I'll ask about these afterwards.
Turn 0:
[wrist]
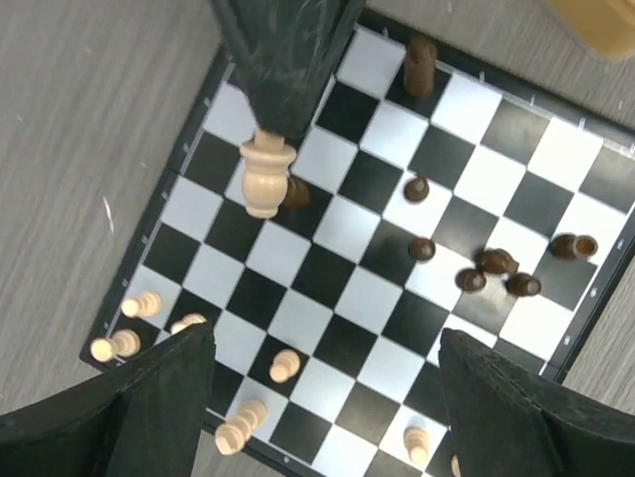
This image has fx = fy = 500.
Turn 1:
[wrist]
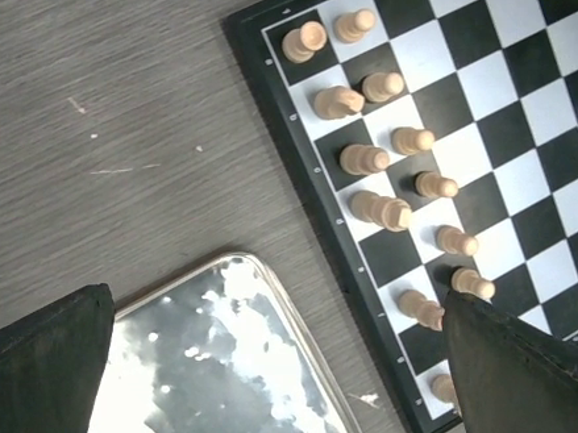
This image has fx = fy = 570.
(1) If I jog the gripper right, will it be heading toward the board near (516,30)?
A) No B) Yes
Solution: B) Yes
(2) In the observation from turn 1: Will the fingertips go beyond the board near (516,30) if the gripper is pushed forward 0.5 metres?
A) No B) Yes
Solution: B) Yes
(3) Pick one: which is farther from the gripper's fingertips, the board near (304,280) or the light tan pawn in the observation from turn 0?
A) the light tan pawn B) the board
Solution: A) the light tan pawn
